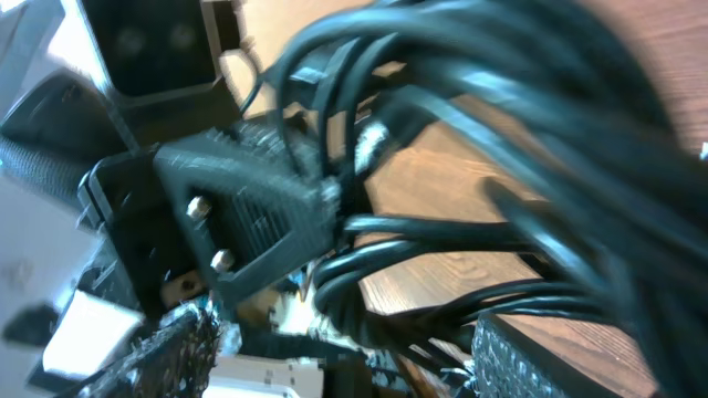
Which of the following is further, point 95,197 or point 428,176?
point 428,176

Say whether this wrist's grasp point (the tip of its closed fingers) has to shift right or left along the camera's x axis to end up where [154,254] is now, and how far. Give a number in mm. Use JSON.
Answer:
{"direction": "left", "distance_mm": 76}

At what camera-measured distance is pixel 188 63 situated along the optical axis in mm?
140

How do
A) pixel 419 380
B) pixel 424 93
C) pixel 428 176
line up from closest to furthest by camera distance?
pixel 424 93 < pixel 419 380 < pixel 428 176

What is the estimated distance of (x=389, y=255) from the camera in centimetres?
9.3

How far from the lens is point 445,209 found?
687 mm

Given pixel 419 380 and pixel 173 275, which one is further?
pixel 419 380

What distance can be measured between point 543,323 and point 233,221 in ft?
1.366

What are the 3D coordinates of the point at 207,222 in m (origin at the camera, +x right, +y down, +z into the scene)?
(-0.051, 0.009, 0.126)

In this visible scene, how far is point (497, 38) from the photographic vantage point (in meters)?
0.060

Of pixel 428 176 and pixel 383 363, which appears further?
pixel 428 176

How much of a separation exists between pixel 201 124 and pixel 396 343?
0.382ft

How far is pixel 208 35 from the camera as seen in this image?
14.0 centimetres

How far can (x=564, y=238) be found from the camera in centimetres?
6.8

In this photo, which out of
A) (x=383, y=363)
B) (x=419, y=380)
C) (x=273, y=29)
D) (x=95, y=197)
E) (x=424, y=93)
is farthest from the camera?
(x=273, y=29)

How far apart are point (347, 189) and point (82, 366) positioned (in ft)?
1.360

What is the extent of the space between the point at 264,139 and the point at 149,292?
7.5 cm

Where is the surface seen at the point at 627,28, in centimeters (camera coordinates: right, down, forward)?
(39.0, -23.8, 50.1)

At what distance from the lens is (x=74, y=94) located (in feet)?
0.588

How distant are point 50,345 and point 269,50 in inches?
29.60

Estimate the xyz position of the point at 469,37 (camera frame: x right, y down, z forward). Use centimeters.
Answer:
(2.1, -2.8, 6.2)

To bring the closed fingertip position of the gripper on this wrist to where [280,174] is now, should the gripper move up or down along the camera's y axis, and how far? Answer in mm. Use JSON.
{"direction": "up", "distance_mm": 41}

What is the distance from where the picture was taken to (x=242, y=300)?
12.8cm

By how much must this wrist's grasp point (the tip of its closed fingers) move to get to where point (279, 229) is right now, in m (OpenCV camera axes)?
(-0.020, -0.026, 0.007)

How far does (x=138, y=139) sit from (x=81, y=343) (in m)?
0.305

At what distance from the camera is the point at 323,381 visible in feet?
1.437

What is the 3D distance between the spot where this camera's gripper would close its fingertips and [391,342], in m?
0.040
